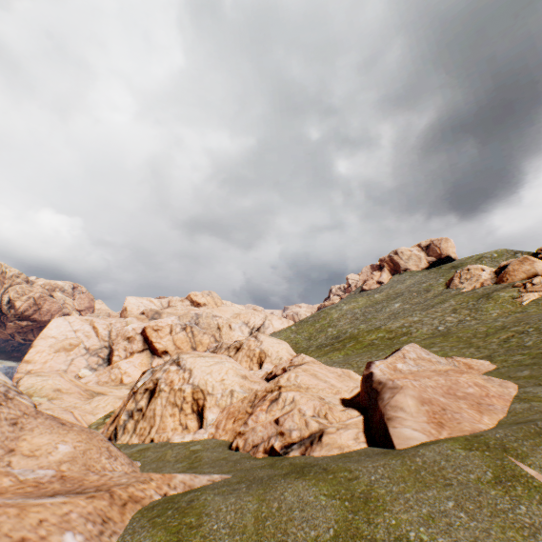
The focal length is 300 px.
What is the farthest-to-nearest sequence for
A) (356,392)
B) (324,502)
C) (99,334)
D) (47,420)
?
(99,334) → (356,392) → (47,420) → (324,502)

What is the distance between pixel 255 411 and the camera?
15.4 metres

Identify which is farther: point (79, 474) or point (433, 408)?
point (433, 408)

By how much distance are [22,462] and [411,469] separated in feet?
39.0

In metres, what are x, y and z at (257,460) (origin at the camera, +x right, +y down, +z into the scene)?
(-0.51, 7.23, 11.54)

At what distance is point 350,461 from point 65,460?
9.94m

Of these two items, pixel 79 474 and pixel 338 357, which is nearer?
pixel 79 474

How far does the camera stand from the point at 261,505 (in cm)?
572

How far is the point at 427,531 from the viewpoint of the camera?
451cm

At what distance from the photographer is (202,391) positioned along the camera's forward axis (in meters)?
21.3

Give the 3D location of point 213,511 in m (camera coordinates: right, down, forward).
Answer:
(-1.08, 4.57, 5.74)

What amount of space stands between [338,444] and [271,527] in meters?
5.81

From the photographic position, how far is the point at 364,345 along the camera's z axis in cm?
4875

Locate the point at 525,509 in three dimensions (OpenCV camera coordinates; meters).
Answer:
(3.83, 3.60, 4.58)

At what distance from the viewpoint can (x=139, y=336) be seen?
7507 cm

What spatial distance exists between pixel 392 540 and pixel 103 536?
4984 mm

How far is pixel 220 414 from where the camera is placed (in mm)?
19145

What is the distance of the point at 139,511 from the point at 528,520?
7186 mm

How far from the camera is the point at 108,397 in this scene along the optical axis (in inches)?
1182

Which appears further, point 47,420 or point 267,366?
point 267,366

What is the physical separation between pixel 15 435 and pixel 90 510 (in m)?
7.48

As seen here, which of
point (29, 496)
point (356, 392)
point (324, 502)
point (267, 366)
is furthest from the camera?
point (267, 366)

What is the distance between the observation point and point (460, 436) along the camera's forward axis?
23.8 feet
